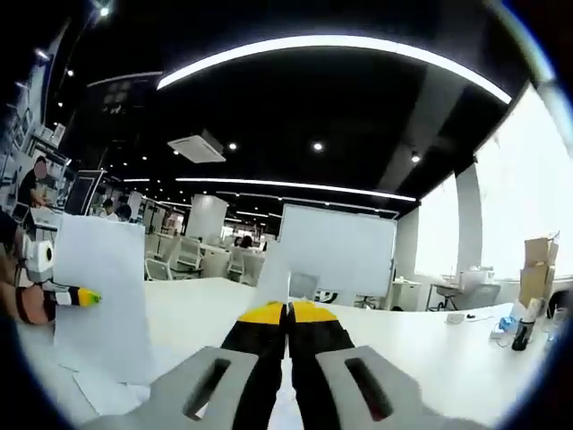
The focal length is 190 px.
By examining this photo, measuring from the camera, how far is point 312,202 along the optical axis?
5414mm

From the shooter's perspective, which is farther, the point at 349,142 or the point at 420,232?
the point at 420,232

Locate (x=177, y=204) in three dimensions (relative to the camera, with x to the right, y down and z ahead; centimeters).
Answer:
(-318.8, -38.4, 486.3)

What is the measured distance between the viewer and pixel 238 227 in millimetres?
4930

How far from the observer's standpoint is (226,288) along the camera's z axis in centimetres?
94.9

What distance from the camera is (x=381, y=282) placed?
1256 mm

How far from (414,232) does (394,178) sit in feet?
5.25

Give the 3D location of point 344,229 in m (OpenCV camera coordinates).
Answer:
(0.429, 0.089, 1.364)

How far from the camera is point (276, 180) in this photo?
186.97 inches

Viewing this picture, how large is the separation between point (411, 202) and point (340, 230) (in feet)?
13.82

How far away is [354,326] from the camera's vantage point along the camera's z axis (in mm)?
636

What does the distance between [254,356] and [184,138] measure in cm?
358.3

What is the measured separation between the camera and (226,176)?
16.110ft

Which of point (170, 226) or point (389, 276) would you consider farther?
point (170, 226)

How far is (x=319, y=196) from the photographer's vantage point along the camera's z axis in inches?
207.86

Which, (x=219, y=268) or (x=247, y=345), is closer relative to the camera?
(x=247, y=345)

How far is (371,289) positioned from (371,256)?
0.26 metres

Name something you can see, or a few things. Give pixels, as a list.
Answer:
- table [430,345]
